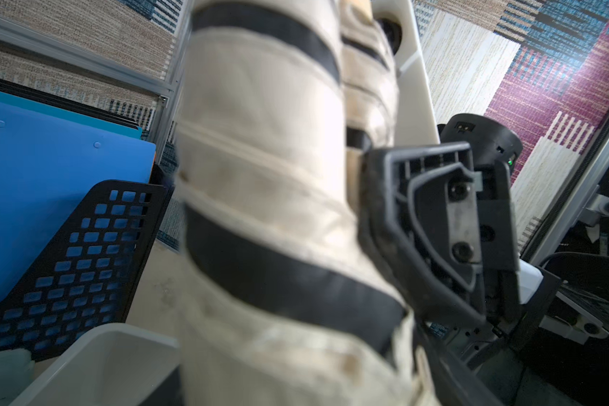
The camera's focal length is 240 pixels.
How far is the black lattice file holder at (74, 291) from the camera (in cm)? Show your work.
Actual size ≈ 15.5 cm
Edges: (50, 240), (129, 306)
Apparent size = √((129 − 50)² + (306 − 240)²) = 103 px
Depth = focal length × actual size / apparent size = 240 × 15.5 / 103 = 36.1 cm
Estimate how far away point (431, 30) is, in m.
0.535
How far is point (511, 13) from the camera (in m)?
0.504
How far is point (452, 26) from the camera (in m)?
0.527
